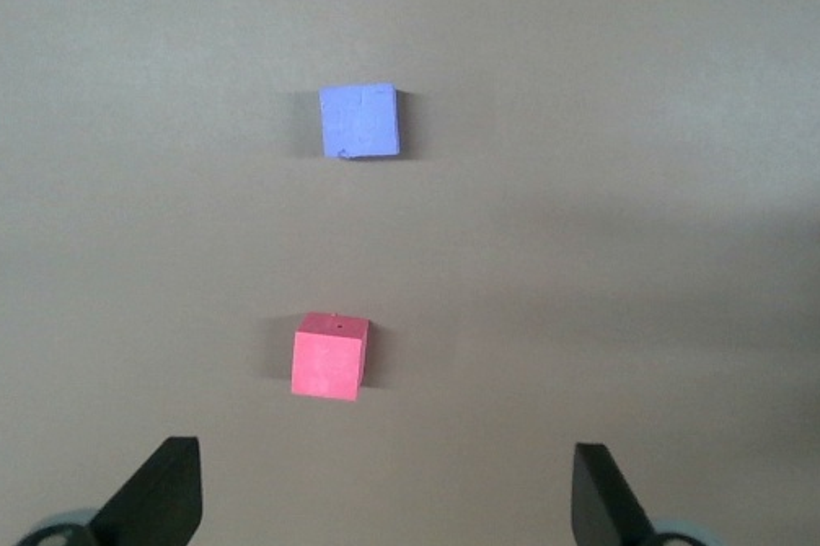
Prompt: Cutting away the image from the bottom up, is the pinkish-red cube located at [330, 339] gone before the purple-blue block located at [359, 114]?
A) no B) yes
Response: B

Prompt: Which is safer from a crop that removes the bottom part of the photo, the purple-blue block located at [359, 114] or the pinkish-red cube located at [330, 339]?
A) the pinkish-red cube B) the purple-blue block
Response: B

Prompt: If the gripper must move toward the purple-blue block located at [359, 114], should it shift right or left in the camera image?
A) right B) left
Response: B

